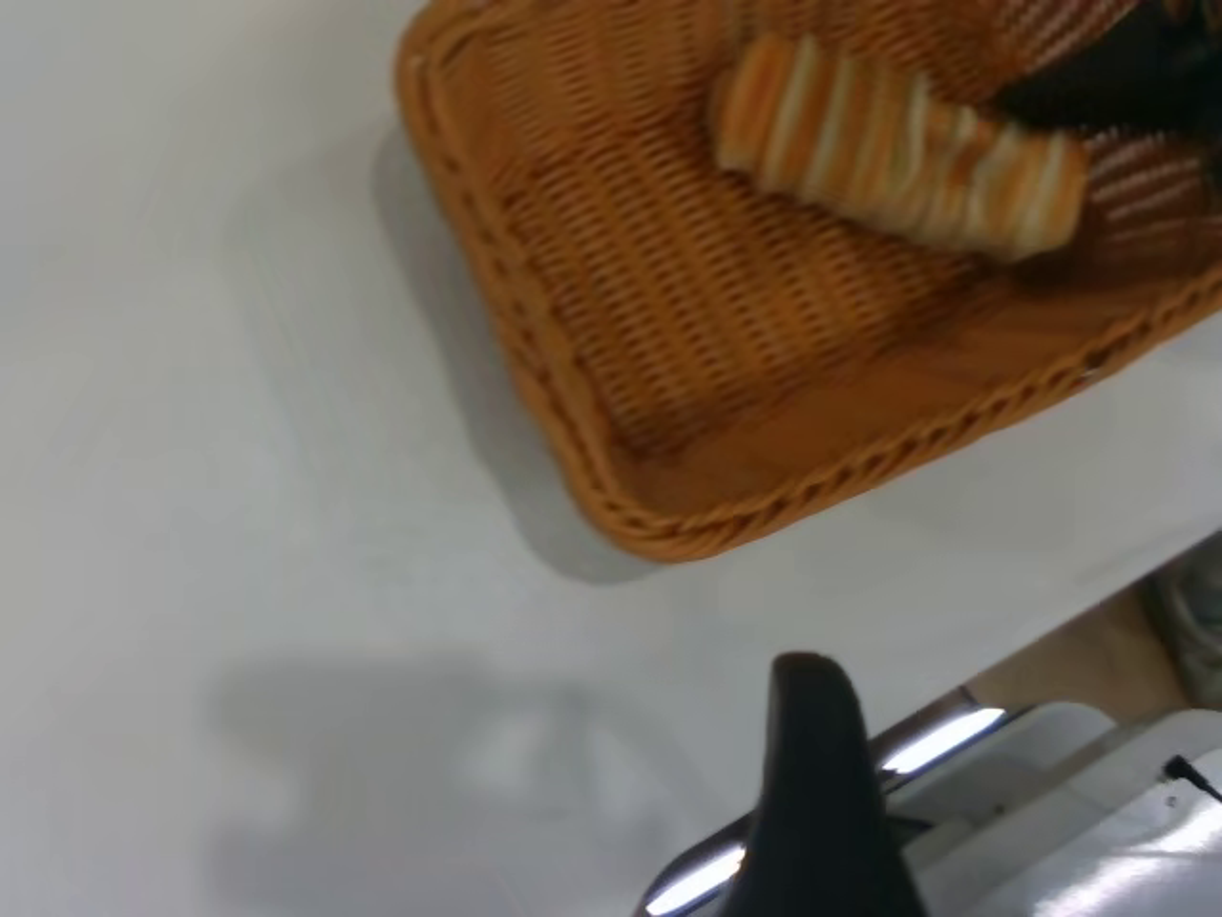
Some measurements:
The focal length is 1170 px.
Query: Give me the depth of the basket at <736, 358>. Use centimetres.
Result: About 46 centimetres from the camera.
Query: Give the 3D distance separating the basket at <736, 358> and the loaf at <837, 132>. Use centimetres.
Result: Just about 9 centimetres.
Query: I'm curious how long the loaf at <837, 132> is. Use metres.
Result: close to 0.15 metres
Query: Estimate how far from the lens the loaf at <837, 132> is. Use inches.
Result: Roughly 17 inches.
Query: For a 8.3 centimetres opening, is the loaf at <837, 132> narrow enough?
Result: Yep
